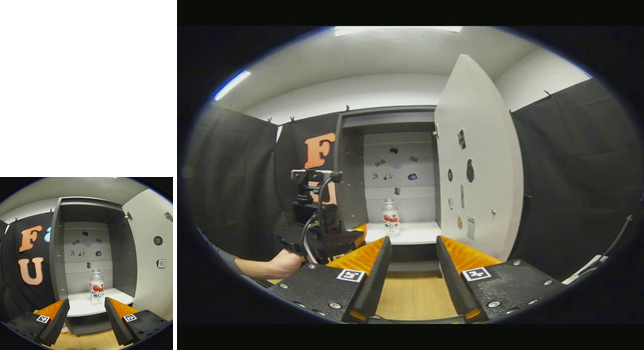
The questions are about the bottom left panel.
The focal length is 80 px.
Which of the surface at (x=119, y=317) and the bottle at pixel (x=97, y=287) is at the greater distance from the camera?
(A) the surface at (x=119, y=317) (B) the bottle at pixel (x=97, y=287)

B

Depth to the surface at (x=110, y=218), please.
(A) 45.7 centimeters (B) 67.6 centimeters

A

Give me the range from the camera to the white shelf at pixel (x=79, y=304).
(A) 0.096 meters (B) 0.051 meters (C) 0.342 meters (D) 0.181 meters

C

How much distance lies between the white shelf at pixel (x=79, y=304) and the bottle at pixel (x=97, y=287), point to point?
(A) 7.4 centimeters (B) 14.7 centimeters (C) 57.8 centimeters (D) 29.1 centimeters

B

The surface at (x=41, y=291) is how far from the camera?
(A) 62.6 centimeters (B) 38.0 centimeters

A

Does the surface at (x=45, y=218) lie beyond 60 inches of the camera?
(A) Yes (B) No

B

